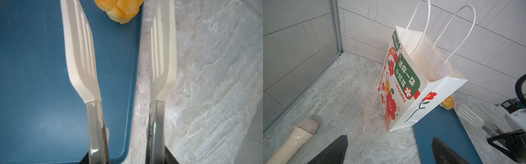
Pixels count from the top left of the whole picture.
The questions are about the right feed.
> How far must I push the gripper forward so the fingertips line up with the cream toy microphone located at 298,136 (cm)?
11.3 cm ahead.
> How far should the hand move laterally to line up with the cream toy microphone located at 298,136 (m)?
Roughly 0.252 m left.
